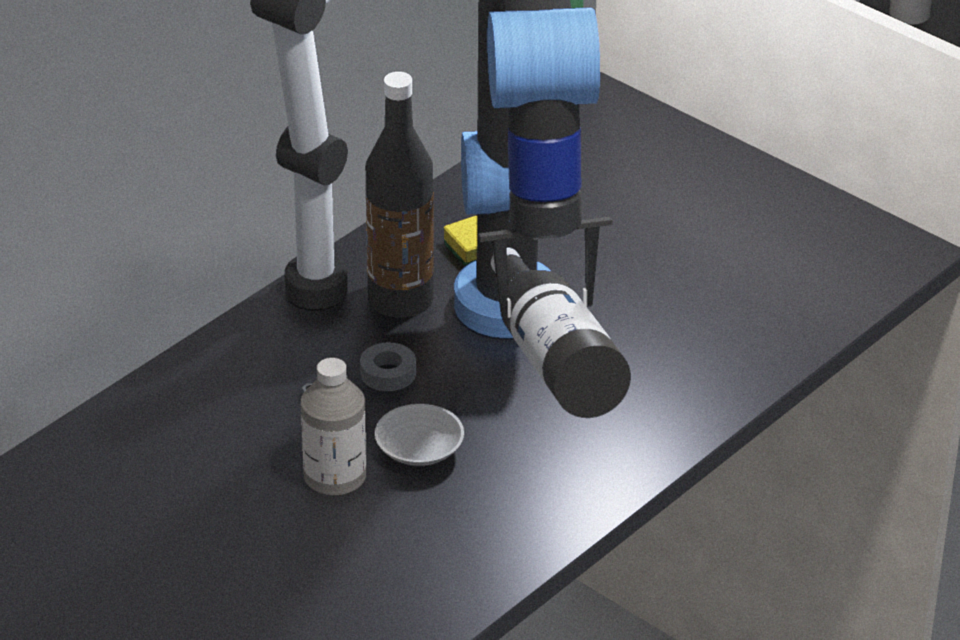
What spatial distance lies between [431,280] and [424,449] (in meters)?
0.262

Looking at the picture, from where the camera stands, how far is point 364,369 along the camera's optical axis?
10.844 feet

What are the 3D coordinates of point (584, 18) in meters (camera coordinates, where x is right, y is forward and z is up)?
(0.099, 2.811, 0.284)

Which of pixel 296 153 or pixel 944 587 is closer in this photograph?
pixel 296 153

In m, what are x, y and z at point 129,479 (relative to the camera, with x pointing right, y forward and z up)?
(-0.375, 3.187, -0.171)

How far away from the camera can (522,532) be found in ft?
10.256

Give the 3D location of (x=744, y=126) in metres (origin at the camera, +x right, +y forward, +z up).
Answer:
(0.326, 3.676, 0.239)

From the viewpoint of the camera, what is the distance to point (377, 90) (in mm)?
5366

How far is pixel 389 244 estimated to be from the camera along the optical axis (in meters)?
3.346

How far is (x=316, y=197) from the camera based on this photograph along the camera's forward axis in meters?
3.335

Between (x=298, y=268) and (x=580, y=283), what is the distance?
1.078ft

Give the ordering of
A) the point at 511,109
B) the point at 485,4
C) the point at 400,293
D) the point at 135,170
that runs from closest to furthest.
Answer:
1. the point at 511,109
2. the point at 485,4
3. the point at 400,293
4. the point at 135,170

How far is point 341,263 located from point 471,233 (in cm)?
16.6

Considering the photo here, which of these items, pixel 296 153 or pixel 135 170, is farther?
pixel 135 170

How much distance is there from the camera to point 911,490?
12.405 ft

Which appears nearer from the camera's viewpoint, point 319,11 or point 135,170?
point 319,11

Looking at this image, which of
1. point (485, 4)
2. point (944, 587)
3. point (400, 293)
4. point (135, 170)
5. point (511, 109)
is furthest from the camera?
point (135, 170)

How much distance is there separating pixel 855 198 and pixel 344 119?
1845 mm

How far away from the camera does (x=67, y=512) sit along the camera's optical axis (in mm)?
3145

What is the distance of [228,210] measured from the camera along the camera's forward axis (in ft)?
16.659

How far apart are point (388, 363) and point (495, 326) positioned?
130 millimetres

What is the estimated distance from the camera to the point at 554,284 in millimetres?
2937

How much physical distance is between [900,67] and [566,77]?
0.769 m
